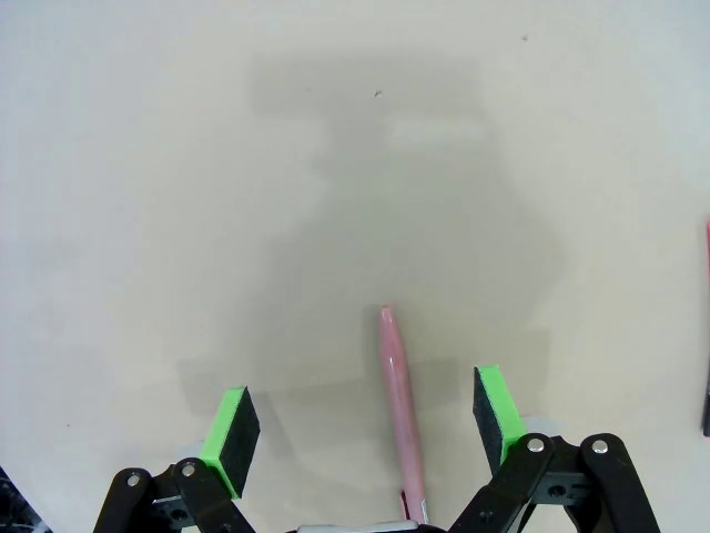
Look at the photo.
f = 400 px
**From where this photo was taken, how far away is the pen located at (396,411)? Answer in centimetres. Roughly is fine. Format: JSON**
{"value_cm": 16}

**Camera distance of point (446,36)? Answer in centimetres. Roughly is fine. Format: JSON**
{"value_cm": 12}

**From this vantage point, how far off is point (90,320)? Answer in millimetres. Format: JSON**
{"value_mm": 158}

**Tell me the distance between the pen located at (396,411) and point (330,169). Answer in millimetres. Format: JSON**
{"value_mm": 99}

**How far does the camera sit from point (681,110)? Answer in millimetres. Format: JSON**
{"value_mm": 118}

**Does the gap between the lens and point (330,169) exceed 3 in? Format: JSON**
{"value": true}

